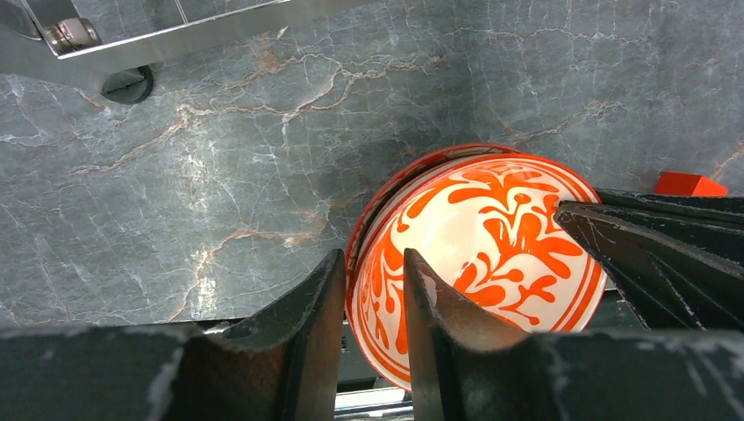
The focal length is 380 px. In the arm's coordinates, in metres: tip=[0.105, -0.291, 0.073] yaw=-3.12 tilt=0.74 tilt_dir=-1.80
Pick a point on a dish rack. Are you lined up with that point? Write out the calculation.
Dish rack: at (55, 50)
Where the gripper would land if lowered straight down: (372, 259)
Offset right in the picture ≈ -0.092 m
Offset up in the picture ≈ 0.071 m
Picture right, in the arm's axes = (cos(yaw), sin(yaw)) = (cos(-3.12), sin(-3.12)) = (-1.000, -0.022)
Picture up, in the arm's axes = (-sin(yaw), cos(yaw)) = (0.022, -1.000)
Move = offset right * picture right + offset up * picture up = -0.092 * (-1.000, -0.022) + 0.071 * (0.022, -1.000) = (0.094, -0.069) m
New position = tip + move = (0.105, -0.291) + (0.094, -0.069) = (0.199, -0.360) m
Length of the move = sqrt(0.094^2 + (-0.069)^2) = 0.117 m
Lined up (within 0.02 m)? 0.117 >= 0.02, so no
